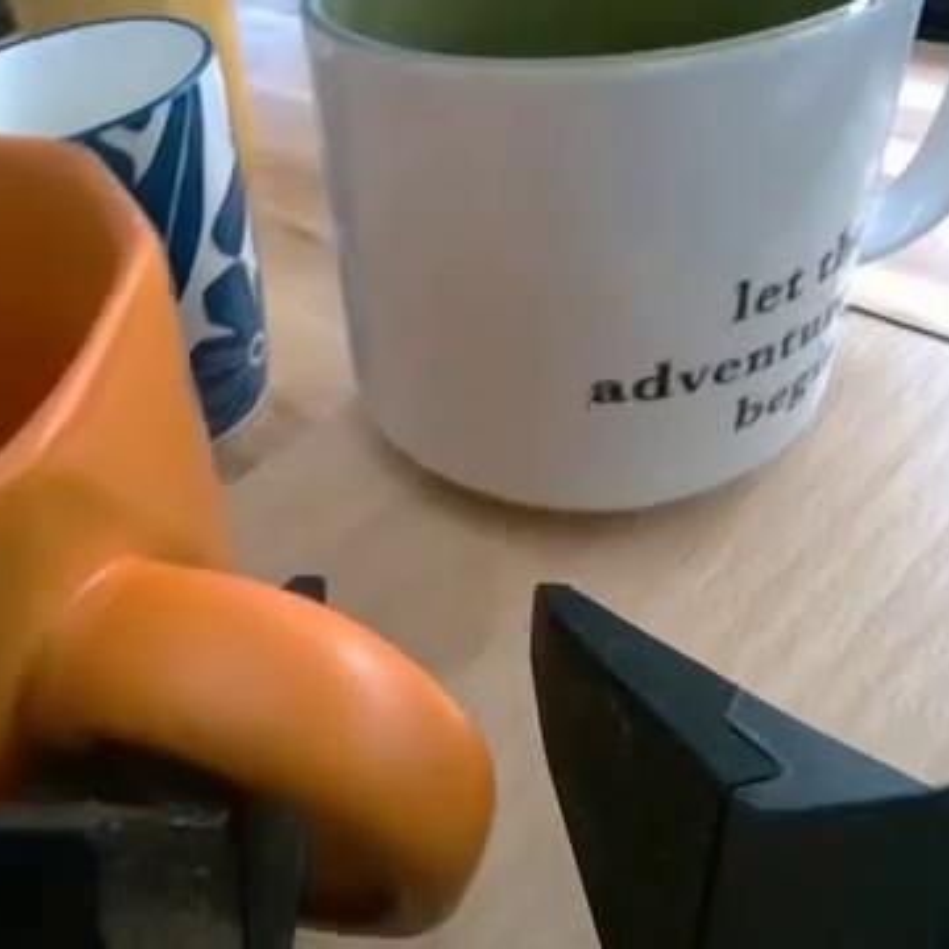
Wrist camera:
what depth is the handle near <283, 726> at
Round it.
6 cm
